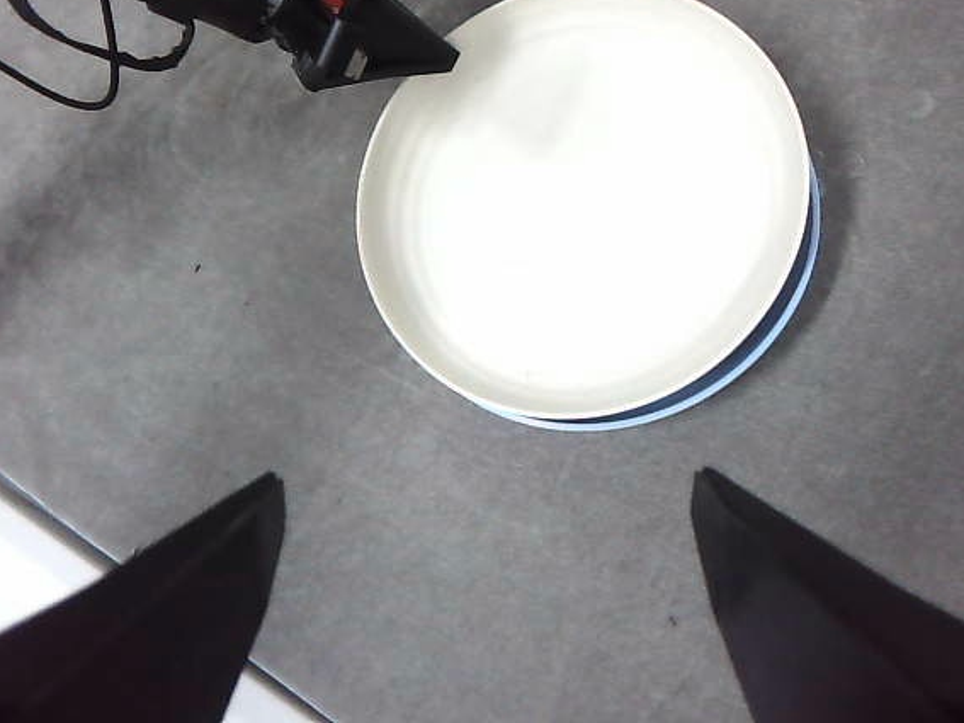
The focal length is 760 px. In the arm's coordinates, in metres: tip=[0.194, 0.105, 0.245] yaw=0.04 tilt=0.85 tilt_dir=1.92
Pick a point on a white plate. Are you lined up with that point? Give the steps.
White plate: at (585, 196)
Going straight down, the gripper lands at: (662, 601)
Error right in the image ~ -0.018 m
Error up in the image ~ 0.188 m
Image right, in the arm's axes = (cos(yaw), sin(yaw)) = (cos(0.04), sin(0.04)) = (0.999, 0.040)
Image up, in the arm's axes = (-sin(yaw), cos(yaw)) = (-0.040, 0.999)
Move = error right * image right + error up * image up = -0.018 * (0.999, 0.040) + 0.188 * (-0.040, 0.999) = (-0.026, 0.187) m
Target = tip + move = (0.194, 0.105) + (-0.026, 0.187) = (0.168, 0.292) m
Distance to move = sqrt((-0.026)**2 + 0.187**2) = 0.189 m
Lined up (within 0.02 m)? 0.189 >= 0.02, so no
